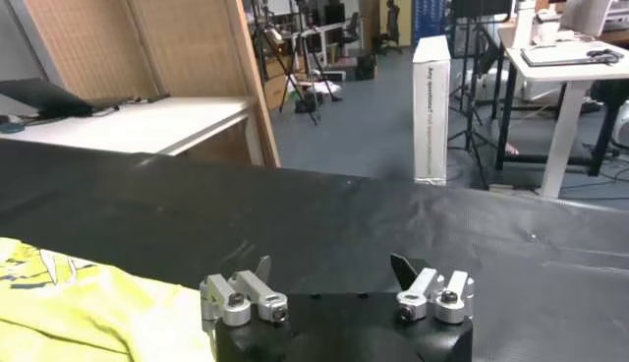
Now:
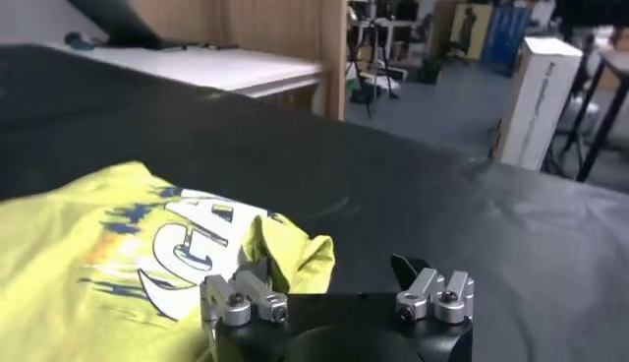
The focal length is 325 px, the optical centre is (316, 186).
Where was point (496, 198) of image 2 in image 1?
[357, 215]
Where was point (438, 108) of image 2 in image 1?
[379, 102]
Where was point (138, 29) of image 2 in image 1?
[64, 100]
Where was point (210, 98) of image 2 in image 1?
[140, 166]
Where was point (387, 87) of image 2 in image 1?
[328, 91]
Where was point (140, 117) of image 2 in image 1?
[78, 201]
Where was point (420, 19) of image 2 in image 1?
[348, 19]
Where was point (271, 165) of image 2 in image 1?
[189, 225]
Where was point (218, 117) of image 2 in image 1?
[147, 185]
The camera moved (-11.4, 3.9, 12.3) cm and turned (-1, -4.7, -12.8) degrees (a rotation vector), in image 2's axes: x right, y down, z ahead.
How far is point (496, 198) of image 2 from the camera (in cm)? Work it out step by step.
Match in image 1: (357, 215)
Lens distortion: small
Without the rotation = (357, 215) rotated by (1, 4.7, 12.8) degrees = (377, 221)
Shift in x = 377 − 496 = -119 px
Pixels from centre = 377 − 316 = 61 px
Depth = (focal length × move right − pixels from centre × move ahead) / shift = (325 × (-11.4) − 61 × 12.3) / (-119) = (-3705 − 750.3) / (-119) = -4455.3 / (-119) = 37.4 cm
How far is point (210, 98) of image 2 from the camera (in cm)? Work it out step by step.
Match in image 1: (140, 166)
Lens distortion: small
Without the rotation = (140, 166) rotated by (1, 4.7, 12.8) degrees = (181, 127)
Shift in x = 181 − 210 = -29 px
Pixels from centre = 181 − 316 = -135 px
Depth = (focal length × move right − pixels from centre × move ahead) / shift = (325 × (-11.4) − (-135) × 12.3) / (-29) = (-3705 − (-1660.5)) / (-29) = -2044.5 / (-29) = 70.5 cm
